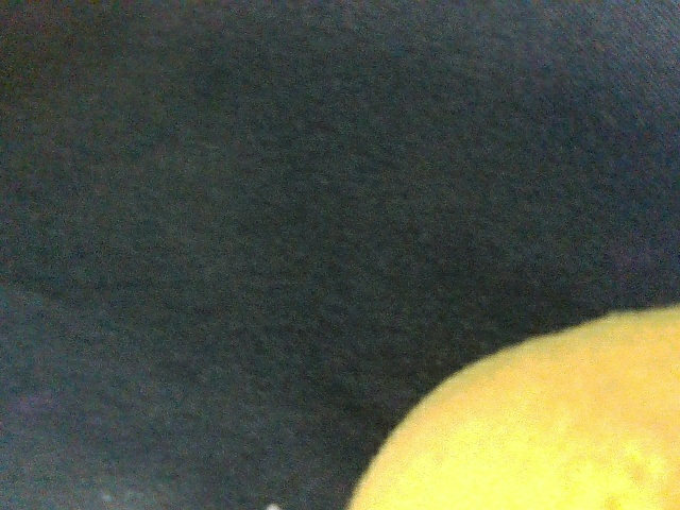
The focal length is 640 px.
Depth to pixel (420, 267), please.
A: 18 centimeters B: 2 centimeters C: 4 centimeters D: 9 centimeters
D

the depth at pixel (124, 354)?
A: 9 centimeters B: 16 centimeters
A

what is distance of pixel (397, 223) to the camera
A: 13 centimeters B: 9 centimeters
B

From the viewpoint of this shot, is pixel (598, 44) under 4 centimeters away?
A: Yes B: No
B

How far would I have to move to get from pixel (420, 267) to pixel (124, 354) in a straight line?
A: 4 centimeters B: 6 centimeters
A

